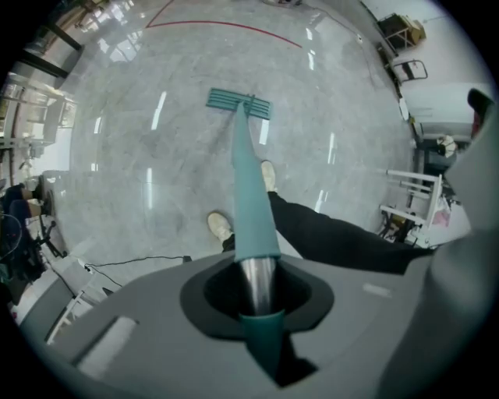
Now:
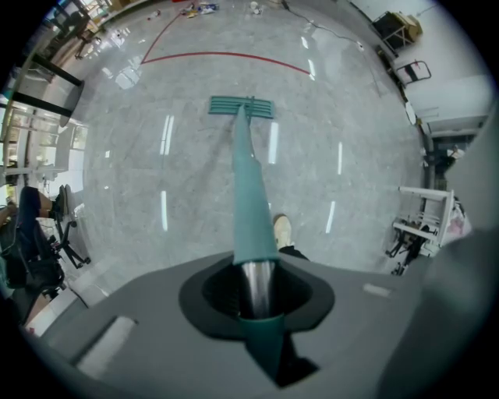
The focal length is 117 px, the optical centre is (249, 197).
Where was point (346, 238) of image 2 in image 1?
[334, 205]
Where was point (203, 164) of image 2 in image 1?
[190, 103]
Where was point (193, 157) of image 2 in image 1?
[182, 96]
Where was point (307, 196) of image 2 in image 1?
[293, 147]
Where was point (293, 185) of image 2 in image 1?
[278, 133]
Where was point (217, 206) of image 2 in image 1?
[199, 143]
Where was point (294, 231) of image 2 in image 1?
[278, 182]
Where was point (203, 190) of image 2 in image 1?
[186, 126]
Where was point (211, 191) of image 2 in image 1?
[194, 127]
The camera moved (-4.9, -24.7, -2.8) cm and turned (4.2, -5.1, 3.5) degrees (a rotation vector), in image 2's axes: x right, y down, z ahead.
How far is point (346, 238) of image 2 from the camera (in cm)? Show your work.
Same point in image 1: (334, 205)
Lens distortion: too large to triangulate
Estimated depth ≈ 73.6 cm
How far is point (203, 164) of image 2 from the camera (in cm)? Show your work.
Same point in image 1: (190, 103)
Lens distortion: too large to triangulate
Estimated depth ≈ 51.6 cm
